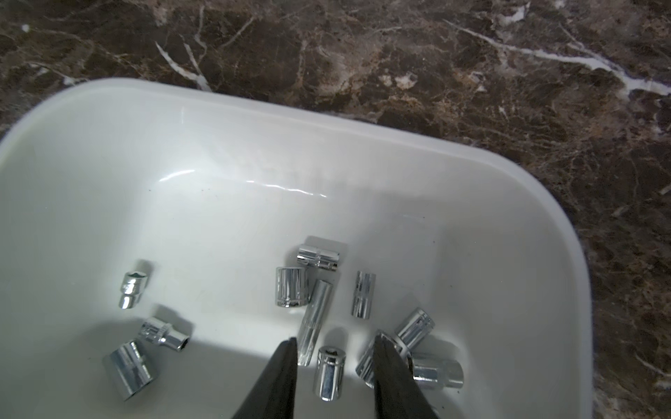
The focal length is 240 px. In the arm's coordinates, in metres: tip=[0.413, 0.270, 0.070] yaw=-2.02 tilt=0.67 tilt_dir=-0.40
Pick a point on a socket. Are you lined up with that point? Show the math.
Socket: pixel (330, 373)
Spot straight below the gripper: (336, 321)
Error right in the image ≈ -0.003 m
Error up in the image ≈ -0.026 m
Image right, in the arm's axes = (cos(yaw), sin(yaw)) = (cos(-2.02), sin(-2.02)) = (-0.434, -0.901)
Image up, in the arm's axes = (-sin(yaw), cos(yaw)) = (0.901, -0.434)
Move = error right · image right + error up · image up = -0.003 · (-0.434, -0.901) + (-0.026) · (0.901, -0.434) = (-0.022, 0.014) m
New position = tip + move = (0.413, 0.270) + (-0.022, 0.014) = (0.391, 0.284) m
Length of the move = √((-0.022)² + 0.014²) = 0.026 m
Lined up (within 0.02 m)? 0.026 ≥ 0.02, so no
